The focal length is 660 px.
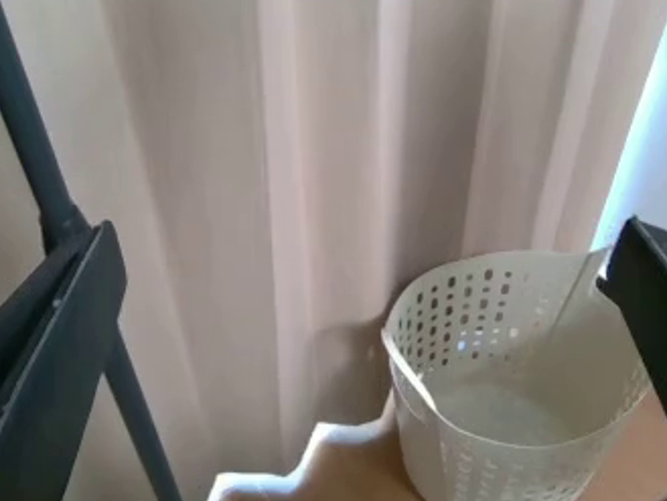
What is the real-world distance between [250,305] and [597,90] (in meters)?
0.687

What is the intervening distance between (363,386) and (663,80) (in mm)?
731

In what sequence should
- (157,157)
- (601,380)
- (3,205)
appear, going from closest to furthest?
(3,205) → (157,157) → (601,380)

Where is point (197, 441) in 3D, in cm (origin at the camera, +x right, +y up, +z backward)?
(-21.7, -30.5, -104.8)

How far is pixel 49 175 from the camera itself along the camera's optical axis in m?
0.388

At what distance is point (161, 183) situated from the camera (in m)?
0.753

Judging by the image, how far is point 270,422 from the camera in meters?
1.053

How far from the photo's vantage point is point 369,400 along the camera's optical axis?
3.927 ft

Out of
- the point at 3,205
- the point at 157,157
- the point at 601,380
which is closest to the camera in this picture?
the point at 3,205

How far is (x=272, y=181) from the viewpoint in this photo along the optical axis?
76.1 centimetres

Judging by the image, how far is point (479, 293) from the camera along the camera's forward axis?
1.181 m

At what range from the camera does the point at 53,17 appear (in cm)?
58.0

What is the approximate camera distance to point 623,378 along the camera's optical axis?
105.3 cm

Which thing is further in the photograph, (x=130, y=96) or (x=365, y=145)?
(x=365, y=145)

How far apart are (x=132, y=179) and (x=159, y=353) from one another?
25.2 centimetres

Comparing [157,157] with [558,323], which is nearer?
[157,157]

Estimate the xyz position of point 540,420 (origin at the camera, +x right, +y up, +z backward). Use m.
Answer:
(0.384, -0.317, -1.227)

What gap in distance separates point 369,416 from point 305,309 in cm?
34.0

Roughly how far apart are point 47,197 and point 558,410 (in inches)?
41.47

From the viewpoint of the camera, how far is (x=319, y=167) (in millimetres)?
843

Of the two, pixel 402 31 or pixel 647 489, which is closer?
pixel 402 31

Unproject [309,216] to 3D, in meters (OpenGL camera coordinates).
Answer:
(-0.032, 0.045, -0.883)

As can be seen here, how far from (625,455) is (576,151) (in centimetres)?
55.8
